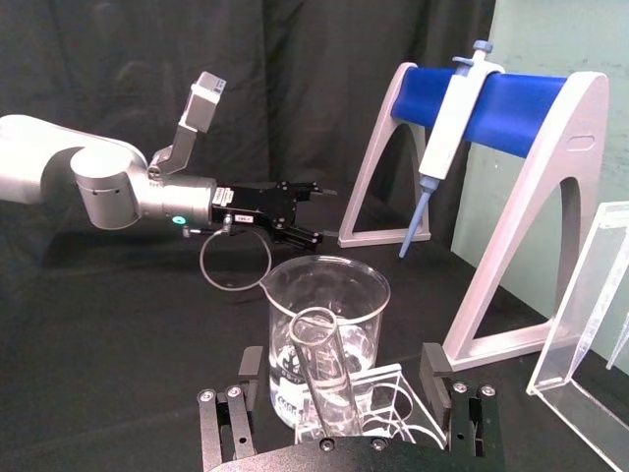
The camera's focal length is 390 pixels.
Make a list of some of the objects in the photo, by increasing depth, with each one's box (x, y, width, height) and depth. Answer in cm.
1. clear acrylic box: [527, 202, 102, 269]; 29.8 cm
2. glass beaker: [260, 256, 130, 172]; 32.5 cm

